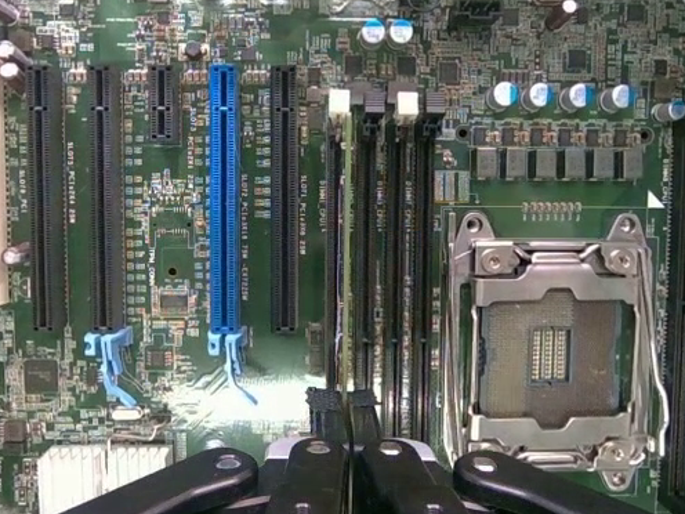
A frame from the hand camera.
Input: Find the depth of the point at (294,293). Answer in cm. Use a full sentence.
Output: The range from the camera to the point at (294,293) is 19.0 cm.
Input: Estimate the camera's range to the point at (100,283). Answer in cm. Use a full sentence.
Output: The distance between the lens and the point at (100,283) is 18.4 cm.
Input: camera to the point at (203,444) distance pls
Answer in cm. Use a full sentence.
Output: From the lens, the point at (203,444) is about 19.7 cm away.
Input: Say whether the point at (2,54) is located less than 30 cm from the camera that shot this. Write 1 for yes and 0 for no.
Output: 1
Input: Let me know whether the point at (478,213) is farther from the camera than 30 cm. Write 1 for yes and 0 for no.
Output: 0
